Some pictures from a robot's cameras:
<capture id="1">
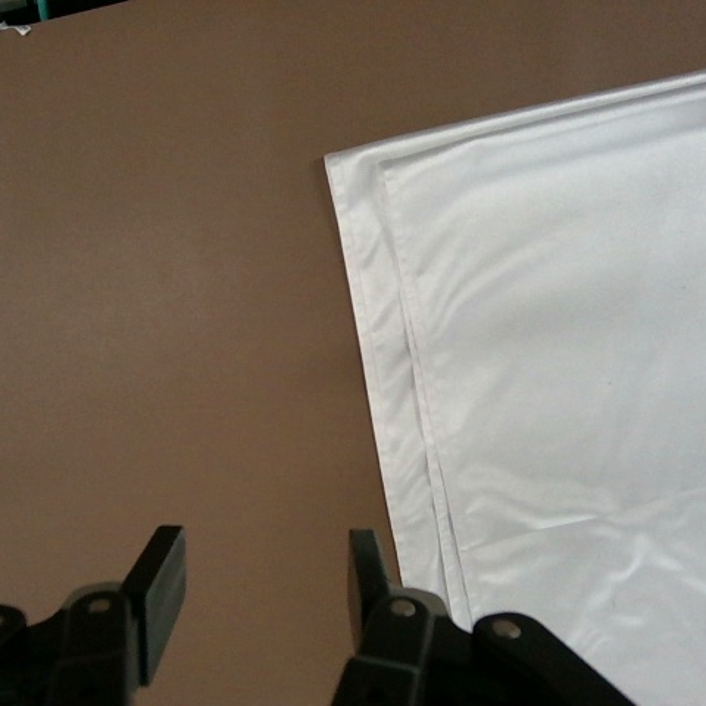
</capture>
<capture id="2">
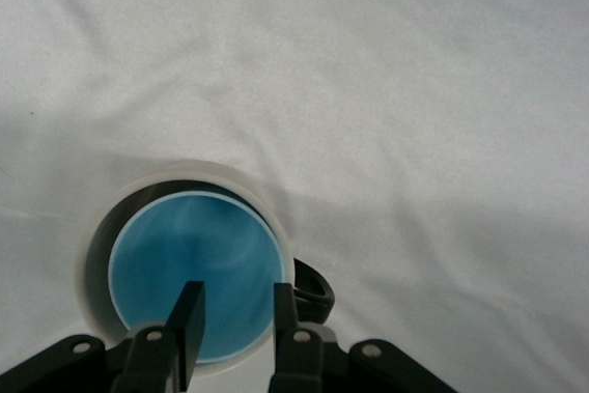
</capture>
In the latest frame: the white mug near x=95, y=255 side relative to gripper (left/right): left
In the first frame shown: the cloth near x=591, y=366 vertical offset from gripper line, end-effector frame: up: 2.6 cm
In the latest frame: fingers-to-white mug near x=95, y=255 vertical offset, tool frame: up: 2.3 cm
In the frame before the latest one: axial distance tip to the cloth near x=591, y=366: 34.0 cm
